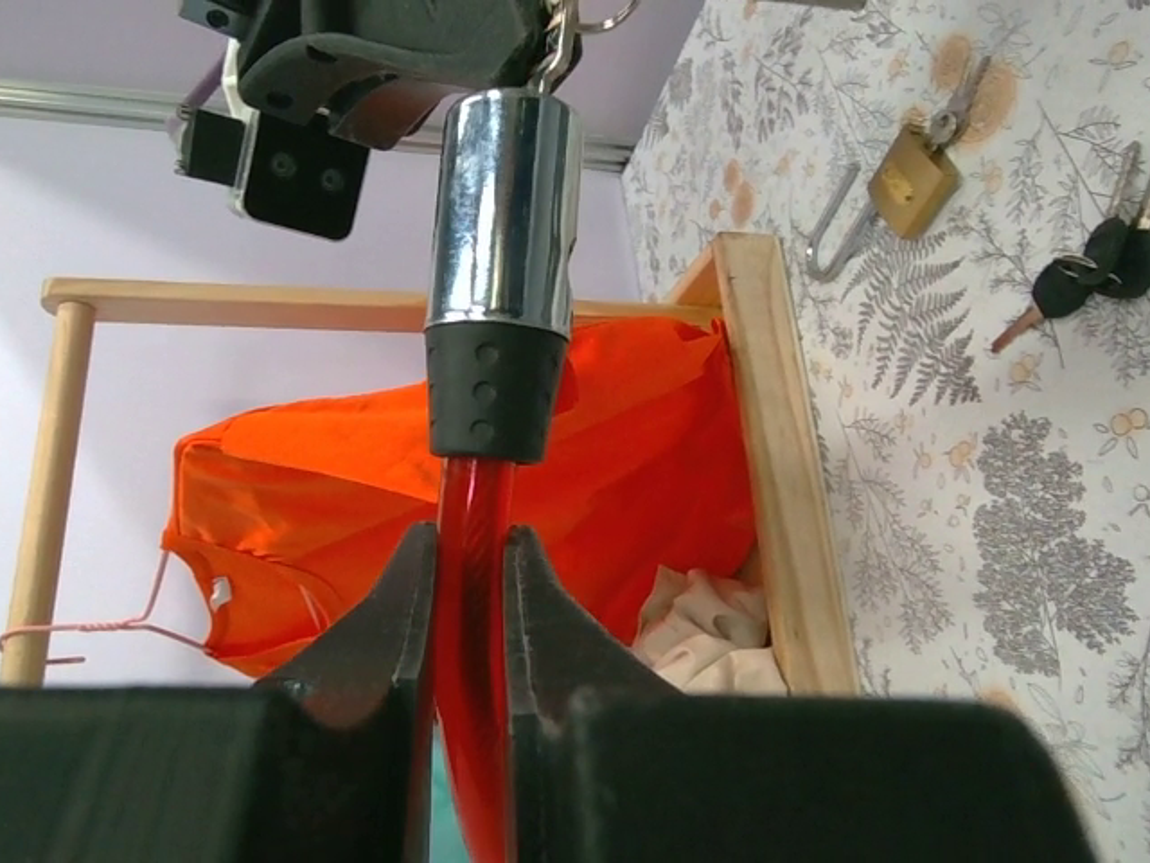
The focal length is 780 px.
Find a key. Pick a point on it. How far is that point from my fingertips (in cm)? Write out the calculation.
Where the fingertips would meet: pixel (475, 537), depth ≈ 14.9 cm
Key: pixel (1062, 295), depth ≈ 36.7 cm
Ahead = object depth - fingertip depth = 36.7 - 14.9 = 21.8 cm
Right of the fingertips ≈ 27.8 cm
Down from the fingertips ≈ -8.8 cm
Total distance = sqrt(ahead^2 + right^2 + down^2) = sqrt(21.8^2 + 27.8^2 + (-8.8)^2) = 36.4 cm
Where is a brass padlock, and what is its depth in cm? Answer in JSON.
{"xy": [913, 180], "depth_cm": 45.5}
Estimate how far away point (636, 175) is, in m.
0.94
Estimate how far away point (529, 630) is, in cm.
9.3
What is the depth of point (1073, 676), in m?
0.36
